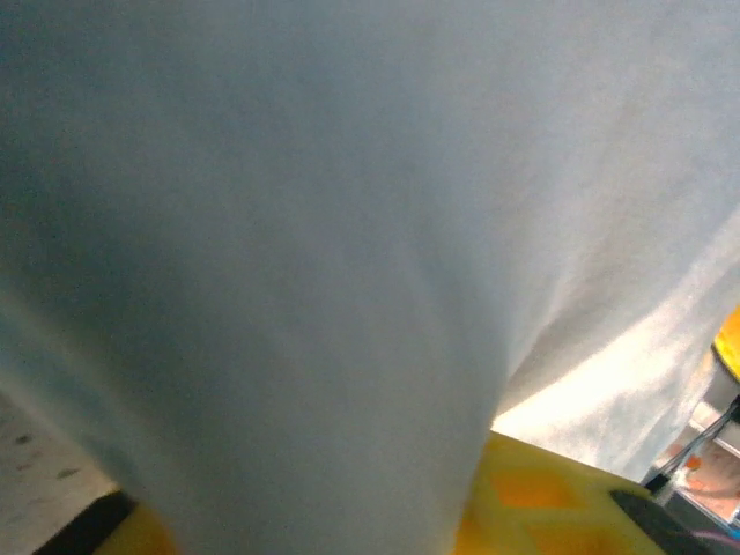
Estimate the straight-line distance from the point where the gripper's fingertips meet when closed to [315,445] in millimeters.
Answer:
35

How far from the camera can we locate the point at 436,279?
0.267ft

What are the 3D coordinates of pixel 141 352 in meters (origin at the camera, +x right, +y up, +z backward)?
(-0.029, -0.009, -0.056)

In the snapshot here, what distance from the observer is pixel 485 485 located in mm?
65

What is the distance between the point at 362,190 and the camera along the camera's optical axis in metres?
0.066

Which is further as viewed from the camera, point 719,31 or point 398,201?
point 719,31

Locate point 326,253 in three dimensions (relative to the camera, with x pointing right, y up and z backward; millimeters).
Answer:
(-6, 3, -67)

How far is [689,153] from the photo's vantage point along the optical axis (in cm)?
11.8

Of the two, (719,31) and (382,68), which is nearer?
(382,68)

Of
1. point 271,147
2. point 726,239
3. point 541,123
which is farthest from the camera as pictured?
point 726,239

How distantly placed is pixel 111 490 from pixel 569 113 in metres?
0.101

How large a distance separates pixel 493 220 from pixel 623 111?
39 millimetres

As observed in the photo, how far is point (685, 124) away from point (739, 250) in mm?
75

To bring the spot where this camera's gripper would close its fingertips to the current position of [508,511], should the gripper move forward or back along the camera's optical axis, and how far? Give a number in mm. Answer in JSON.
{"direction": "back", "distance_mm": 35}

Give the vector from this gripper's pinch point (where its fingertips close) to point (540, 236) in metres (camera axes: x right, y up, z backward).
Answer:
(0.035, 0.043, -0.003)

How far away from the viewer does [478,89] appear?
0.227 feet

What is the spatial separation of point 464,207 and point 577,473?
4.6cm

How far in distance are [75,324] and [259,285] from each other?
0.022 metres

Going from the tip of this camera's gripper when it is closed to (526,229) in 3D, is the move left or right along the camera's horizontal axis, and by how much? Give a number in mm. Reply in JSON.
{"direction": "right", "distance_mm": 31}

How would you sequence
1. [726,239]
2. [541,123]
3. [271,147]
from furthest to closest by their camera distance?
1. [726,239]
2. [541,123]
3. [271,147]

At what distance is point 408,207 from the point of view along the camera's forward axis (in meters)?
0.072

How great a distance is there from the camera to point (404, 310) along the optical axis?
0.077 metres

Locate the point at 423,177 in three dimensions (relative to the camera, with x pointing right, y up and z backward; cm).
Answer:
(0.9, 1.6, -7.1)

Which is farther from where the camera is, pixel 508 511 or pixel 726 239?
pixel 726 239

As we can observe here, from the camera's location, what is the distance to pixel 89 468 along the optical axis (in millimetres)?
65

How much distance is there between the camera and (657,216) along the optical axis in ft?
0.404
